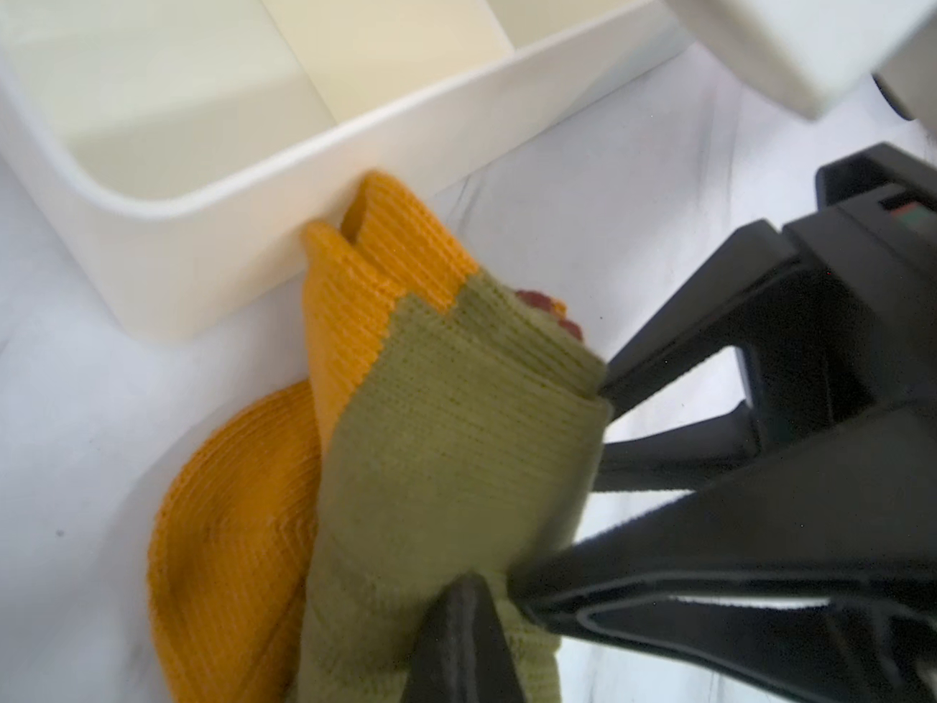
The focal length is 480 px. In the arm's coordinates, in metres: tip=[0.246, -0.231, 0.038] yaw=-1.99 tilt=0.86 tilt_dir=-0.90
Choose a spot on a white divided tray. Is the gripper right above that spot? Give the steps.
White divided tray: pixel (192, 66)
Spot straight below the gripper: (392, 580)
Error right in the picture ~ -0.060 m
Error up in the picture ~ 0.118 m
Picture right, in the arm's axes = (cos(yaw), sin(yaw)) = (cos(-1.99), sin(-1.99)) = (-0.407, -0.913)
Picture up, in the arm's axes = (-sin(yaw), cos(yaw)) = (0.913, -0.407)
Move = error right * picture right + error up * picture up = -0.060 * (-0.407, -0.913) + 0.118 * (0.913, -0.407) = (0.132, 0.007) m
New position = tip + move = (0.246, -0.231) + (0.132, 0.007) = (0.378, -0.224) m
Distance to move = sqrt(0.132**2 + 0.007**2) = 0.132 m
Lined up (within 0.02 m)? 0.132 >= 0.02, so no
